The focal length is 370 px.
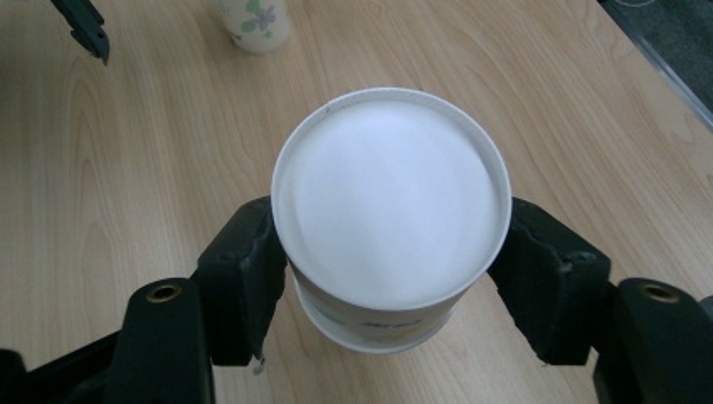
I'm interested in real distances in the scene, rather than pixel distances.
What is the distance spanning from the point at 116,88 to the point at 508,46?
351mm

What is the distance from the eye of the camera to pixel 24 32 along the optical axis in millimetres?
356

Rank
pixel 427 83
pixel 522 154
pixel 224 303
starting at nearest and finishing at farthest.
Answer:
1. pixel 224 303
2. pixel 522 154
3. pixel 427 83

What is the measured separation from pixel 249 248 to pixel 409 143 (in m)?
0.04

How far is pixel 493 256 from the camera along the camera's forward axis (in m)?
0.07

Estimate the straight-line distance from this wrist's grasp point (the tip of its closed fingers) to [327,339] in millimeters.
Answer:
156

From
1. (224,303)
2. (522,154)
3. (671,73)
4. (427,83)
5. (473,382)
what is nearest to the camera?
(224,303)

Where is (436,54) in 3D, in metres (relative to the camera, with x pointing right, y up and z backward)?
(0.071, 0.129, -0.321)

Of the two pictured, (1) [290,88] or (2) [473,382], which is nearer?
(2) [473,382]

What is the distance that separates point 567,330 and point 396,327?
3.5cm

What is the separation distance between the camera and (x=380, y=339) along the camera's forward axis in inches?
3.69

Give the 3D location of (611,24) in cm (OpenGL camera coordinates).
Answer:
(22.7, 15.8, -32.3)

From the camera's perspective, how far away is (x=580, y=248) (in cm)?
7.1

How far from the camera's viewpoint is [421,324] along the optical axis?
86 mm

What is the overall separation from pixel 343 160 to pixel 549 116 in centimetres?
26.5

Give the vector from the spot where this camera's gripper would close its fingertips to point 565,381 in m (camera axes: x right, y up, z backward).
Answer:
(0.122, -0.105, -0.113)

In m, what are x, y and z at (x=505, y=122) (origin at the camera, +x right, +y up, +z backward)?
(0.120, 0.064, -0.293)

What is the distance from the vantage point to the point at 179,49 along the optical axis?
33.8 centimetres

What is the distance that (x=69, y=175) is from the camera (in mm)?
296

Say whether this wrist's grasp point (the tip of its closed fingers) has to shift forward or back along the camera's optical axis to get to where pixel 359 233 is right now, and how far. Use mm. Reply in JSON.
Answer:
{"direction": "back", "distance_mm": 30}

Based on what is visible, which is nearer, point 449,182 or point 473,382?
point 449,182

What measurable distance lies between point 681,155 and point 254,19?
0.35 metres

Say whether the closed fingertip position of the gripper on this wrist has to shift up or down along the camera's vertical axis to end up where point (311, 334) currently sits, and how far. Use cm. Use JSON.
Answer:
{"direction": "down", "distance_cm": 8.1}

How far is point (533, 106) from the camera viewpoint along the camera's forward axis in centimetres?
29.7

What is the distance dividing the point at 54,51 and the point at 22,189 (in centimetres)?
14.4

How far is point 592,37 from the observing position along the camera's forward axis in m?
0.32
